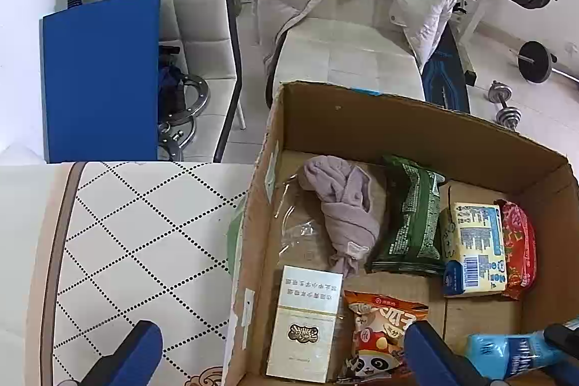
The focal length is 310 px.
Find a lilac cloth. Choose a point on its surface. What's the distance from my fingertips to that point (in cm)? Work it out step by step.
Where the fingertips would meet: pixel (279, 313), depth ~ 13.1 cm
Lilac cloth: pixel (342, 204), depth ~ 27.1 cm
Forward = object depth - fingertip depth = 27.1 - 13.1 = 14.0 cm
Right of the fingertips ~ 5.6 cm
Down from the fingertips ~ -6.0 cm
Straight-line distance = sqrt(forward**2 + right**2 + down**2) = sqrt(14.0**2 + 5.6**2 + (-6.0)**2) = 16.2 cm
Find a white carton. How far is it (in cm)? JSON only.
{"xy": [305, 325], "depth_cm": 26.8}
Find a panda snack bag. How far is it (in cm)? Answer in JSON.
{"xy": [375, 340], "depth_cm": 23.5}
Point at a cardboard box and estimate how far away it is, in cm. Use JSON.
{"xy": [380, 114], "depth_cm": 25.1}
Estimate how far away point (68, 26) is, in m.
0.441
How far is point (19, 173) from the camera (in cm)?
34.1
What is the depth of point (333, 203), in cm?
27.6
